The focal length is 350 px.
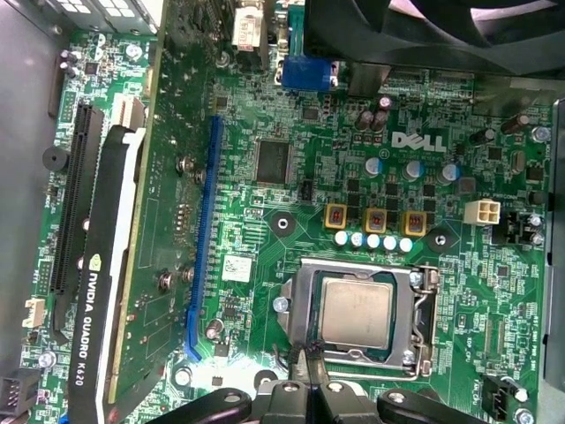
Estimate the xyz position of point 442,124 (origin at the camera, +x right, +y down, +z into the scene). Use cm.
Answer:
(7.9, -4.5, 16.9)

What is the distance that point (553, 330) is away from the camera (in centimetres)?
16.5

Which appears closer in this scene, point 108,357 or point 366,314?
point 108,357

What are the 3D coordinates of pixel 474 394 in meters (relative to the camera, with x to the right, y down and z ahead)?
(0.089, 0.082, 0.160)

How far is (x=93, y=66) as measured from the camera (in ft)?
0.578

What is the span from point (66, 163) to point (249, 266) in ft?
0.327

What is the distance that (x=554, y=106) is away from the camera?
0.581 ft

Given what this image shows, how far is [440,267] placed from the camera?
0.164 meters

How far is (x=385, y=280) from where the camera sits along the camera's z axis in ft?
0.529

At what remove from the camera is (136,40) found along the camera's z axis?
177 mm

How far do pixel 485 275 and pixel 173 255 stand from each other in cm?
14.1

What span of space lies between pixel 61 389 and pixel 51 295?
0.045 metres

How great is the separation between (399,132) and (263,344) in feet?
0.395

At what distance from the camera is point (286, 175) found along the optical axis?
16.8 centimetres

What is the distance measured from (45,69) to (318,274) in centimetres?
16.7

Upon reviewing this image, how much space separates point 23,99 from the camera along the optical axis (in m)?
0.165

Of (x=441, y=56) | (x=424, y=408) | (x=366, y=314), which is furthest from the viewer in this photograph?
(x=366, y=314)

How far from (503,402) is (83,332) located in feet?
0.551

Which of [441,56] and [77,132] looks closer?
[441,56]

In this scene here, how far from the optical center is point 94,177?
0.167 meters

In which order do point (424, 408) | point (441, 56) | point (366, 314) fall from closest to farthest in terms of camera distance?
1. point (424, 408)
2. point (441, 56)
3. point (366, 314)

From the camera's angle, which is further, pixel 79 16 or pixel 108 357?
pixel 79 16

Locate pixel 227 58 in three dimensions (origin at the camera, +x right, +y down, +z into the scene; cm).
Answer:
(-2.7, -7.9, 17.3)
